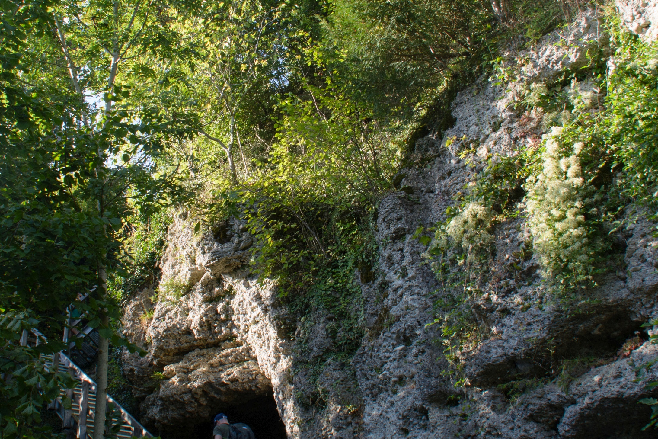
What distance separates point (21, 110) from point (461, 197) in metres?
5.82

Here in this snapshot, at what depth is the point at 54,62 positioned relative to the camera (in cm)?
941

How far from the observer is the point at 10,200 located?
474 centimetres

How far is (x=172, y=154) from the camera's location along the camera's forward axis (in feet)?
46.5

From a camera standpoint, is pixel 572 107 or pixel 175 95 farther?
pixel 175 95

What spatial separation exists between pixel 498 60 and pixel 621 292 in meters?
3.93

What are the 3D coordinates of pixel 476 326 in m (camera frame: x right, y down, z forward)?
(1.85, 1.35, 7.97)

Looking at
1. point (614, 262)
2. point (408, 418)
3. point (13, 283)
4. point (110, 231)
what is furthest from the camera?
point (408, 418)

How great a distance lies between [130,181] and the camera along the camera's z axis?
6360 mm

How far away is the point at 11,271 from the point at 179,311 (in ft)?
25.5

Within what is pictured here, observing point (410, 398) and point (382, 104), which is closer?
point (410, 398)

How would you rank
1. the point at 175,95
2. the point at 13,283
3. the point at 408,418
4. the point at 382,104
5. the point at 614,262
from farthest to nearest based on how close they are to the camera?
the point at 175,95 > the point at 382,104 > the point at 408,418 > the point at 614,262 > the point at 13,283

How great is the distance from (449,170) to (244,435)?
5.34 metres

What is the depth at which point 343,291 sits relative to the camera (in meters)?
10.3

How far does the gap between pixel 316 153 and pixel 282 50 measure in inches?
202

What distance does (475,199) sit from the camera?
8.56 m

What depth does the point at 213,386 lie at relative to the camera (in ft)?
37.9

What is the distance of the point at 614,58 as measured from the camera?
7282 mm

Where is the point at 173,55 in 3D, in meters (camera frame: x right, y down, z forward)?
(-2.58, -2.71, 9.98)

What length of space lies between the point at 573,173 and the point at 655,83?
1.29 m

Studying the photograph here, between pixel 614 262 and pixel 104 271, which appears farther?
pixel 614 262

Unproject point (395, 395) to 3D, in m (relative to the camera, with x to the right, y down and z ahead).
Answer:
(0.91, 2.45, 8.64)

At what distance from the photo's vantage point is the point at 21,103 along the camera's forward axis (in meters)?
5.25
